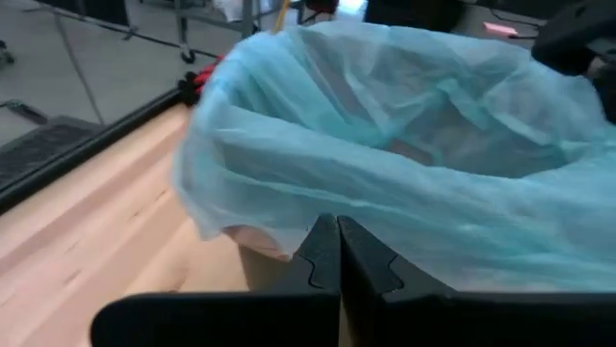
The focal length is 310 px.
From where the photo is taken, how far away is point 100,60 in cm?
240.2

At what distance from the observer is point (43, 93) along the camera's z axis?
1933 mm

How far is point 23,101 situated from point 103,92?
0.408 m

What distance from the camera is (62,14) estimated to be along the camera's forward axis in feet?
9.673

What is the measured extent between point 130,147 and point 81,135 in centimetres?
44.7

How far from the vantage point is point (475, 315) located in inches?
1.39

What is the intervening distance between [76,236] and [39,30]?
3.372 m

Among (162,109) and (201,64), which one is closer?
(162,109)

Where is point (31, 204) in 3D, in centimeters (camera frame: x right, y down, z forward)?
(-33.2, 3.3, 36.6)

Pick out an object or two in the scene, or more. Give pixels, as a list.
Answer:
- pale blue liner [318,208]

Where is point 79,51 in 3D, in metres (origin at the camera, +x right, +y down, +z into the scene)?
(-1.849, -1.002, 2.463)

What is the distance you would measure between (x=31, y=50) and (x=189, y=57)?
3.735 feet

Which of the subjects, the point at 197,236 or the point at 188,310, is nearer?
the point at 188,310

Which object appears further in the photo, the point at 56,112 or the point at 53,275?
the point at 56,112

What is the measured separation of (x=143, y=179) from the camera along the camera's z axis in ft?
1.402

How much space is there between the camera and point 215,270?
1.113 feet

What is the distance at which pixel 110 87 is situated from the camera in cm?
209.8

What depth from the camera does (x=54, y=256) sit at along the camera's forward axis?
0.321 m
